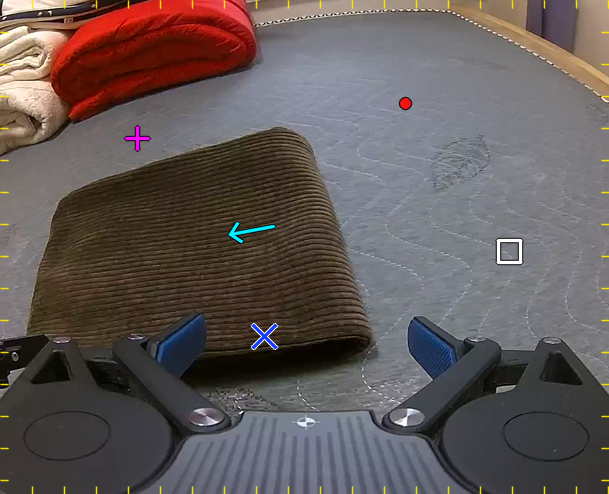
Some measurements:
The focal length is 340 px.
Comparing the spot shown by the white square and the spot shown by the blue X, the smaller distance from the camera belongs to the spot shown by the blue X.
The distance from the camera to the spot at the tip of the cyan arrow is 314 millimetres.
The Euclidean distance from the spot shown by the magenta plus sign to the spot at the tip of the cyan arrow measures 479 millimetres.
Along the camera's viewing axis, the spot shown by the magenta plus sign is 634 millimetres out.
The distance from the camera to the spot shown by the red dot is 555 millimetres.
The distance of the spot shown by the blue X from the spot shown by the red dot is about 493 millimetres.
